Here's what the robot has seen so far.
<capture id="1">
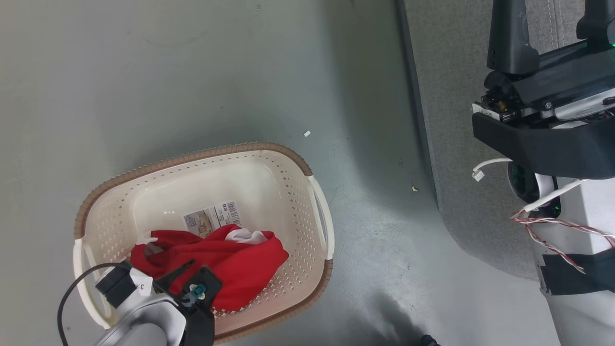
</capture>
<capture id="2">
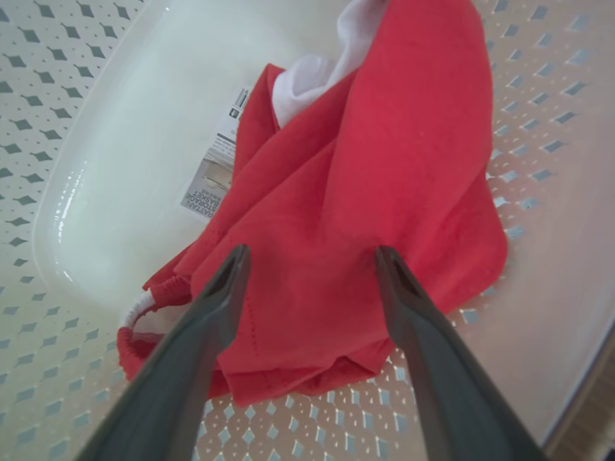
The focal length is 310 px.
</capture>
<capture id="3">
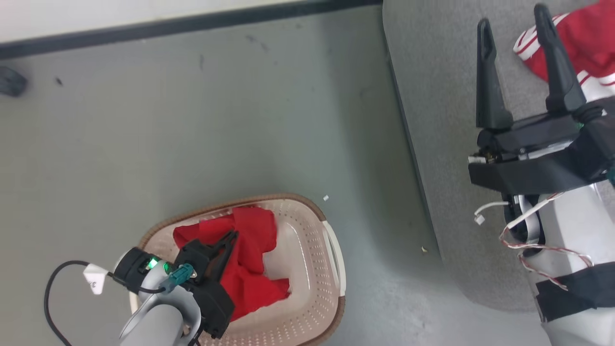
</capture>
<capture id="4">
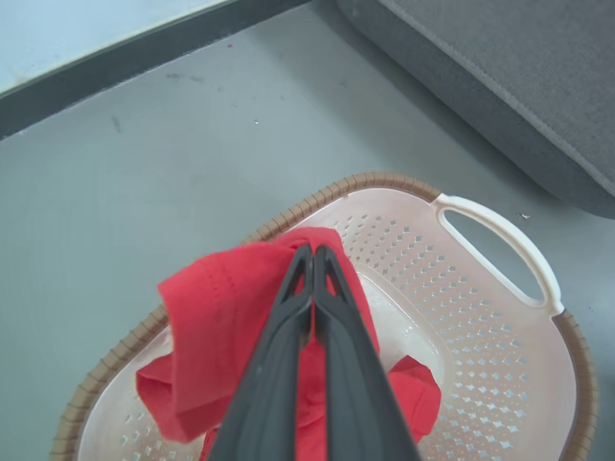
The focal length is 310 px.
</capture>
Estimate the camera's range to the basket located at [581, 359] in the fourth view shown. I'd say 19.5 cm.
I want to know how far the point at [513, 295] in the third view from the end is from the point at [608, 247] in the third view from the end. approx 3.3 cm
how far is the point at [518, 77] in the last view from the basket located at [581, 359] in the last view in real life It comes to 27.7 cm.
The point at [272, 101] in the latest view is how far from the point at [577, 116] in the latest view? The distance is about 35.8 cm.
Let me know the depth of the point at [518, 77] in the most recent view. It's about 31.7 cm away.
